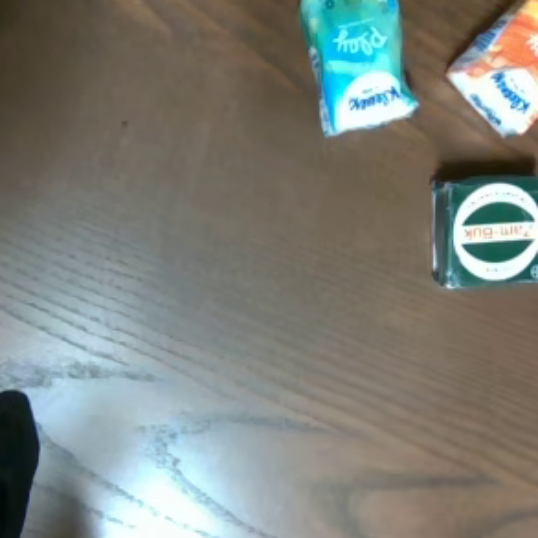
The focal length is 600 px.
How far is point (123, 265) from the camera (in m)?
0.331
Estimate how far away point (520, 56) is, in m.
0.333
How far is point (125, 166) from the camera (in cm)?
32.8
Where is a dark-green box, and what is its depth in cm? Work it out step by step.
Location: (487, 208)
Endpoints: (489, 177), (489, 285)
Size in pixels = 285 − 177 = 108 px
True size ≈ 6.2 cm
Depth = focal length × true size ÷ size in pixels = 600 × 6.2 ÷ 108 = 34.4 cm
